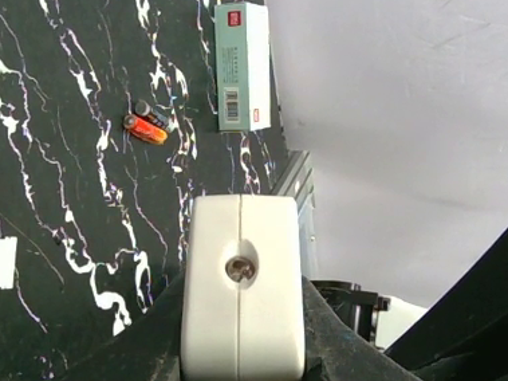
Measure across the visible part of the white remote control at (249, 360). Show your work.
Real span ~ 2.0 cm
Opposite edges: (180, 360), (304, 360)
Apparent span = 304 - 180 = 124 px
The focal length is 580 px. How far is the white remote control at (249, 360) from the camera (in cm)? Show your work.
Distance = focal length * real span / apparent span = 580 * 2.0 / 124 = 9.4 cm
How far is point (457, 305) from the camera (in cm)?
18.8
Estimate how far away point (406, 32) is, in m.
0.666
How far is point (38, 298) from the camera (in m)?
0.323
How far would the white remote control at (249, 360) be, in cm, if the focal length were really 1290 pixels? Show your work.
Distance = focal length * real span / apparent span = 1290 * 2.0 / 124 = 20.8 cm
